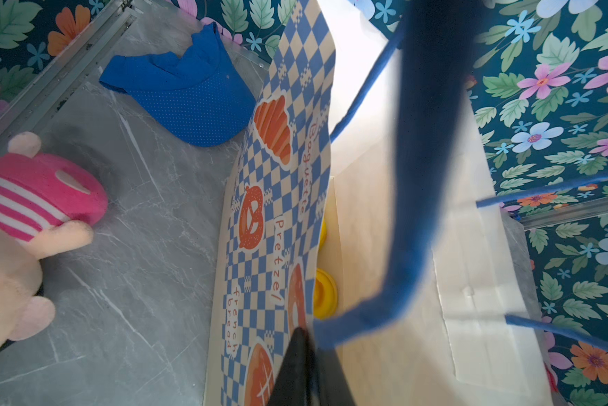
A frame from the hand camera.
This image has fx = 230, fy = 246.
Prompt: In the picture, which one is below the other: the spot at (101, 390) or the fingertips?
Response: the spot at (101, 390)

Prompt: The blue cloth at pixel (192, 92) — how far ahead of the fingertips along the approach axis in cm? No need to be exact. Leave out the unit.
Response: 32

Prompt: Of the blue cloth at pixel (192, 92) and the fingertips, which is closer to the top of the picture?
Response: the blue cloth at pixel (192, 92)

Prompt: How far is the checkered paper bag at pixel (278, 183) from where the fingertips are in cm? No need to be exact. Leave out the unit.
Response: 8

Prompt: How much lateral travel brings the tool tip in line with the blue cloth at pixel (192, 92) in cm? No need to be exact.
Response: 18 to the left

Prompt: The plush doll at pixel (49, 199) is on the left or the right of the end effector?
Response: left

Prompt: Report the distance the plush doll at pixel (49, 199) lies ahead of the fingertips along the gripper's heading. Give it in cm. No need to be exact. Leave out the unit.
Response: 14

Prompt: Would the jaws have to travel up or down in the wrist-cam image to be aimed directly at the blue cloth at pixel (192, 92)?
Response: up

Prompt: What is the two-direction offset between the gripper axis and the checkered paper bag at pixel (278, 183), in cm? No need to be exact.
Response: 2 to the left, then 3 up

